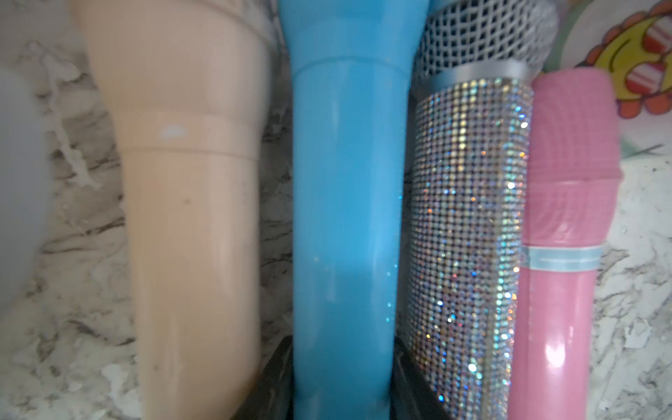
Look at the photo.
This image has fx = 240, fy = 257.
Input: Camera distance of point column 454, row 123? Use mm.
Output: Roughly 73 millimeters from the viewpoint.
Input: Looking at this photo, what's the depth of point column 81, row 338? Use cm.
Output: Roughly 8.5 centimeters.
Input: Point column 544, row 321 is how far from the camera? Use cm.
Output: Looks like 9.0 centimeters.
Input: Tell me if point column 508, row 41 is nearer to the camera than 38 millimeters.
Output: No
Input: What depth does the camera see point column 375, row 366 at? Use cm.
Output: Around 6.7 centimeters.
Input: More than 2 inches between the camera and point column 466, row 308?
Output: Yes
